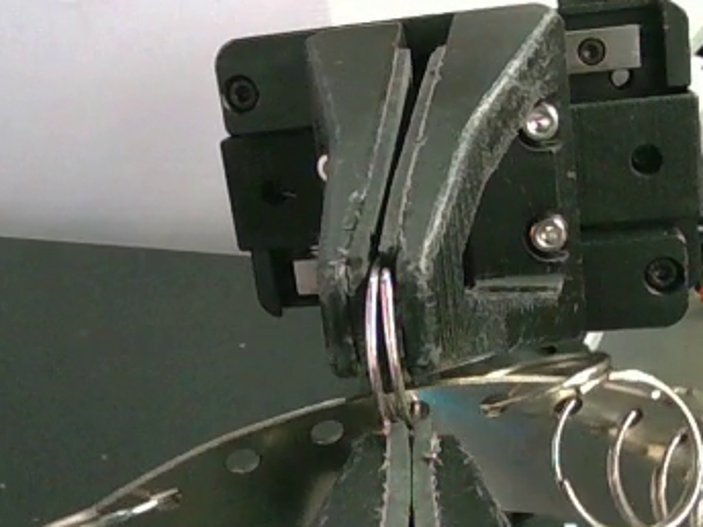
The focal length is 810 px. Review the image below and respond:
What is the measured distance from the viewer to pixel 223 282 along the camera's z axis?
70.2 centimetres

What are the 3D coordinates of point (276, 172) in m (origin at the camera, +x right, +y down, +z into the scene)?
(-0.016, -0.020, 0.174)

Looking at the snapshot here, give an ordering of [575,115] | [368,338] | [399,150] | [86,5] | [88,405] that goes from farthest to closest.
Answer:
1. [86,5]
2. [88,405]
3. [575,115]
4. [399,150]
5. [368,338]

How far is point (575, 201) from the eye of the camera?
0.153 m

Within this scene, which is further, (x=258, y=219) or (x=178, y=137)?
(x=178, y=137)

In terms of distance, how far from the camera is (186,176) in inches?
29.91

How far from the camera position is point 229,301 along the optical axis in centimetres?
68.5

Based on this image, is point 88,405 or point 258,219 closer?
point 258,219

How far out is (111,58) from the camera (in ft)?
2.261

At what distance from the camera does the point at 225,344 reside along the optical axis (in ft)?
2.110

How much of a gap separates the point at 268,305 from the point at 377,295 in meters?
0.104

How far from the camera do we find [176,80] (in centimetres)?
70.1

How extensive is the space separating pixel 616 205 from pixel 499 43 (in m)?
0.050

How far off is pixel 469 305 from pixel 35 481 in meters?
0.484

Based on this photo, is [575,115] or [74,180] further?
[74,180]

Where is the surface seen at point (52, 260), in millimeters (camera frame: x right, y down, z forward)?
(-254, -4, 703)

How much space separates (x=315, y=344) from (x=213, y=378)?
8.7 centimetres

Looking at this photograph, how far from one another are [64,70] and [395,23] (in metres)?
0.615

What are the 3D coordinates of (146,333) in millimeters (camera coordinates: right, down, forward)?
(-158, 54, 642)

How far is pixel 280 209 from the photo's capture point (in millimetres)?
177

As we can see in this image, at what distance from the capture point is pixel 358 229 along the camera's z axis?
0.100 metres

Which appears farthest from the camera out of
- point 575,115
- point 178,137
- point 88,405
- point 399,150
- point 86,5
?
point 178,137

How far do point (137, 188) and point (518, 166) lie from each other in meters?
0.666
